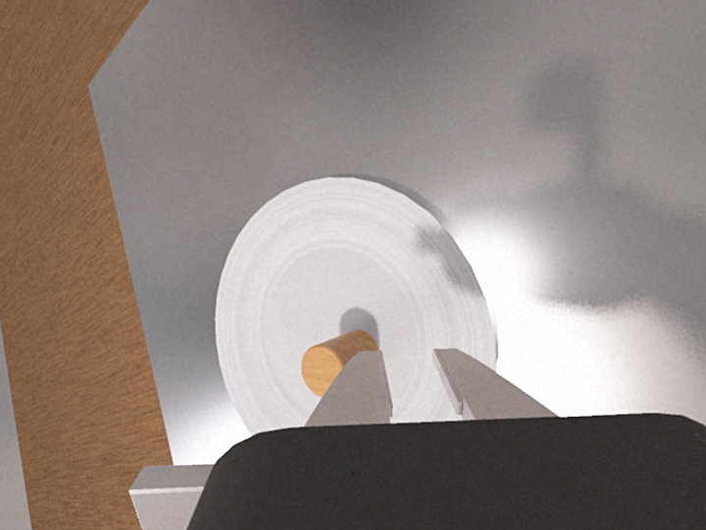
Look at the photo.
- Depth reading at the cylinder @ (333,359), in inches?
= 8.5
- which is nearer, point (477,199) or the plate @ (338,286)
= point (477,199)
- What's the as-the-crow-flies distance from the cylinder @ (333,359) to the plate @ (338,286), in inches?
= 3.1
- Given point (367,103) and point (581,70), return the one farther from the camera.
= point (367,103)
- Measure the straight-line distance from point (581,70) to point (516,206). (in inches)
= 3.4
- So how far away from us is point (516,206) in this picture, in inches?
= 8.5
